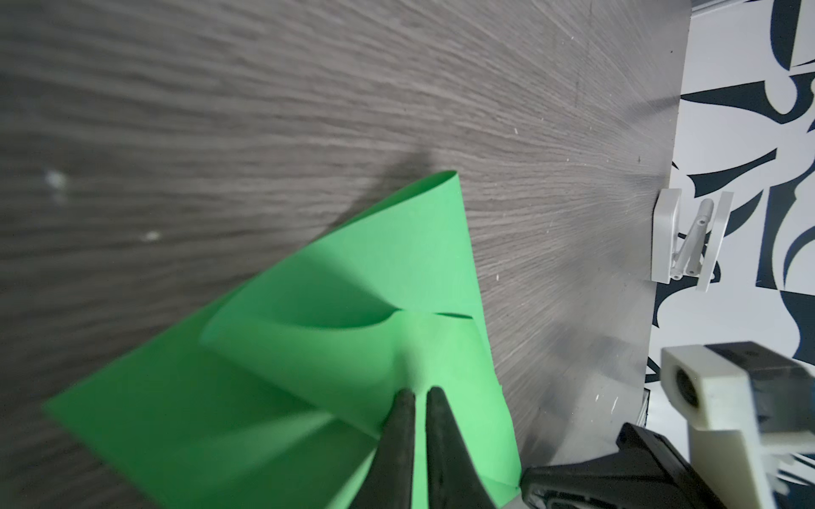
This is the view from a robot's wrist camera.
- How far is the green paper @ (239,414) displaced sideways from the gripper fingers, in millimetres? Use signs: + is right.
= -38
